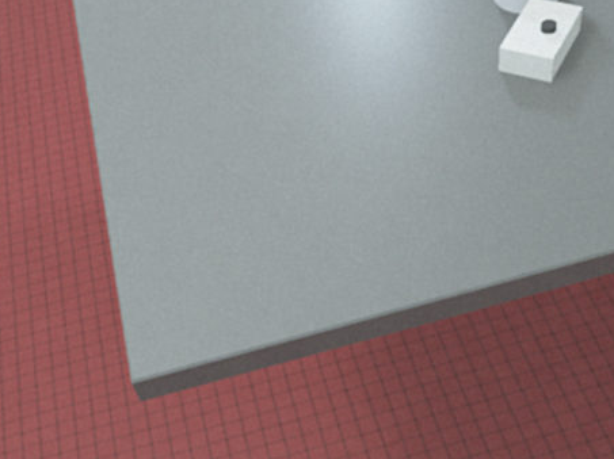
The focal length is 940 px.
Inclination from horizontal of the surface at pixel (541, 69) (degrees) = 90
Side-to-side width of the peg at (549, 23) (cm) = 1.5
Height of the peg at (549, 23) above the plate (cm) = 0.7
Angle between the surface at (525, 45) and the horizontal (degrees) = 1
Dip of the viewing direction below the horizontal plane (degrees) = 46
